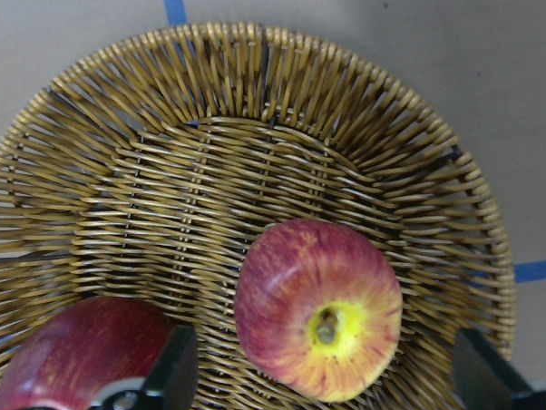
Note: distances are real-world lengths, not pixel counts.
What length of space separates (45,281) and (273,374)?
131 mm

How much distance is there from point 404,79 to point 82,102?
149 millimetres

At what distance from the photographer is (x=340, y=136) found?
200 mm

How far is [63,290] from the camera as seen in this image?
8.69 inches

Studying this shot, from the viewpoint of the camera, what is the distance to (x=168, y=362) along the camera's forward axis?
124 millimetres

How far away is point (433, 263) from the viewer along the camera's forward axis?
7.88 inches

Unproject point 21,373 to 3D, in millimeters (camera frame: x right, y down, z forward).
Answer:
(-92, 61, 155)

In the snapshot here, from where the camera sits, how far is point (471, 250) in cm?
18.7

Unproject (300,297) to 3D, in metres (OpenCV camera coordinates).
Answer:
(0.010, 0.032, 0.148)

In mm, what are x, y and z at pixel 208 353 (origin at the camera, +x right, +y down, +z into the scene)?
(-35, 80, 228)

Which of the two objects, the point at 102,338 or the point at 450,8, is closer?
the point at 102,338

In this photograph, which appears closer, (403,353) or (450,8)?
(450,8)

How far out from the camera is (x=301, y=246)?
0.151m

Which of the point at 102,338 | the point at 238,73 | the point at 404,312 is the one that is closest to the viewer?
the point at 102,338

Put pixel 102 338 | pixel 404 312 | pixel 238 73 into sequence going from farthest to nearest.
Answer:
pixel 404 312, pixel 238 73, pixel 102 338

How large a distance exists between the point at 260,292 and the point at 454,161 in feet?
0.316

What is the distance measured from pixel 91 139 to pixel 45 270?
71mm

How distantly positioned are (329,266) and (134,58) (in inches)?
4.72

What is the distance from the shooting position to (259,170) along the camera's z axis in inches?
8.23

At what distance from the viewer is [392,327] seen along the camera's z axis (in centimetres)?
15.6

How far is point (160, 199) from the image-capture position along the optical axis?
216 mm

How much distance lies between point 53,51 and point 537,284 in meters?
0.273

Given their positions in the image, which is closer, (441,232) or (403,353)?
(441,232)
